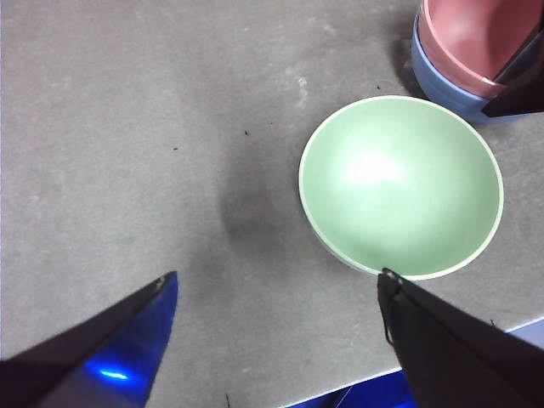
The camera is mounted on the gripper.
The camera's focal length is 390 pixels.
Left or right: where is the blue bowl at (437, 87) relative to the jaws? Pretty sure it's right.
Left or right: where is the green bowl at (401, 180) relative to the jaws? Pretty sure it's right.
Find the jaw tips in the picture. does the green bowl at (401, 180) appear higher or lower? The green bowl at (401, 180) is higher in the picture.
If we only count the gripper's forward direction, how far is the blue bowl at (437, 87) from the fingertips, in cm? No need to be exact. Looks like 23 cm.
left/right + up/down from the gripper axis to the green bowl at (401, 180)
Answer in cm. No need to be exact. Go 11 cm right and 3 cm down.
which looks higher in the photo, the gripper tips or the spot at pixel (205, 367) The gripper tips are higher in the photo.
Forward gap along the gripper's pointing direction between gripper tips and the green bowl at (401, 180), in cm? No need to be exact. Something like 23 cm.
